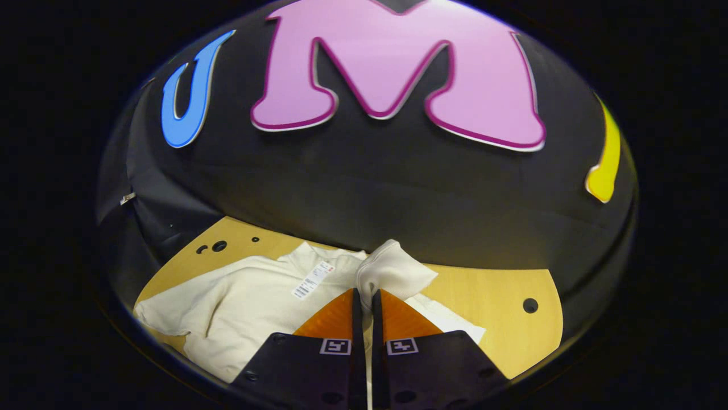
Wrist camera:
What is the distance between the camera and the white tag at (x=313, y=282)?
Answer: 319 mm
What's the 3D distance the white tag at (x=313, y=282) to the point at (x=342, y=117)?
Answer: 321 mm
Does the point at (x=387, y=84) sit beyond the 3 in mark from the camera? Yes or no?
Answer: yes
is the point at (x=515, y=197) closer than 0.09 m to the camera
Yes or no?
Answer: no
